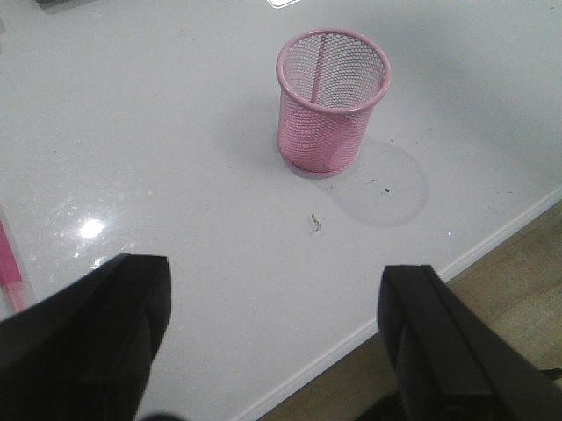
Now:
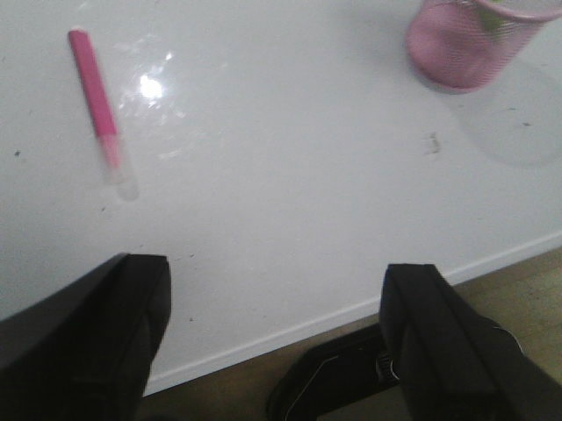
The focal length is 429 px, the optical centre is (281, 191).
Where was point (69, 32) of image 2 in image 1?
out of view
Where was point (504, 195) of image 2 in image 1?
[385, 253]
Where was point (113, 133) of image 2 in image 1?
[18, 280]
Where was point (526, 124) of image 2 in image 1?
[387, 191]
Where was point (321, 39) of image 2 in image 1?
[204, 155]
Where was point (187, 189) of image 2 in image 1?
hidden
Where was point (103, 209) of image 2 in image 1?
hidden
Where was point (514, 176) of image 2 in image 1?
[389, 235]
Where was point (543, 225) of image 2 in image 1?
hidden
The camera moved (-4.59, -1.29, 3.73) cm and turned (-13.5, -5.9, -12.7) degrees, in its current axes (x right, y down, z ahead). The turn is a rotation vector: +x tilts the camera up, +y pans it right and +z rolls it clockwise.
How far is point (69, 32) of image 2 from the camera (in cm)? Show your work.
In image 1: out of view, so can't triangulate
Depth by eye ≈ 33.5 cm
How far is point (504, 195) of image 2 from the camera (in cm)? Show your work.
In image 1: (385, 253)
Lens distortion: small
Without the rotation = (385, 253) rotated by (13.5, 5.9, 12.7) degrees = (426, 179)
Parallax in x = 426 − 504 = -78 px
Pixels from centre = 426 − 281 = 145 px
Depth = (focal length × move right − pixels from centre × move ahead) / parallax = (429 × (-4.59) − 145 × 3.73) / (-78) = (-1969.11 − 540.85) / (-78) = -2509.96 / (-78) = 32.2 cm
